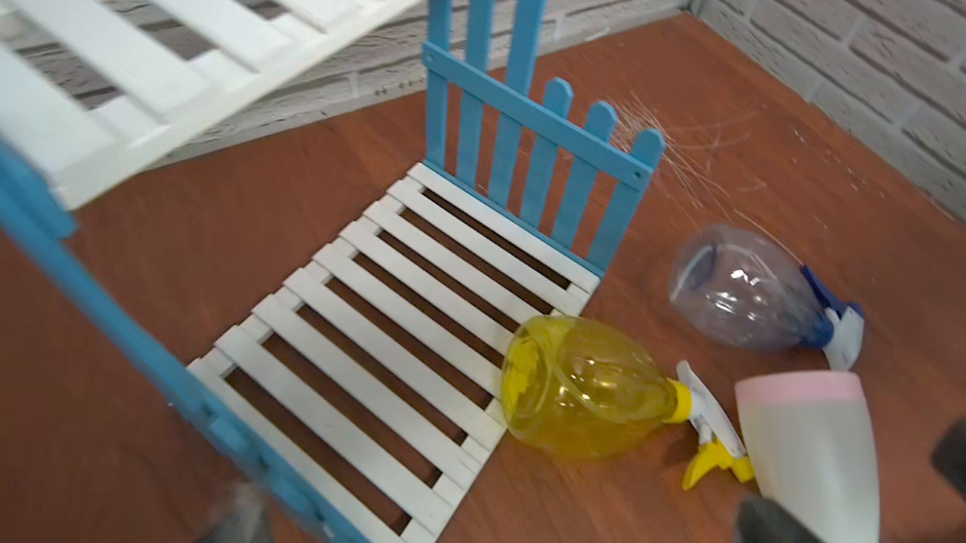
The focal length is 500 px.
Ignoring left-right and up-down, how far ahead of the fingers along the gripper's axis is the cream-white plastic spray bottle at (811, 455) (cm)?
18.3
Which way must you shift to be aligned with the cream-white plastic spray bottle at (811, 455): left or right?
right
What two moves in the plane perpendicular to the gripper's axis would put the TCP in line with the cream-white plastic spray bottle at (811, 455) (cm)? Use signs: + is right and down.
[21.2, 19.5]
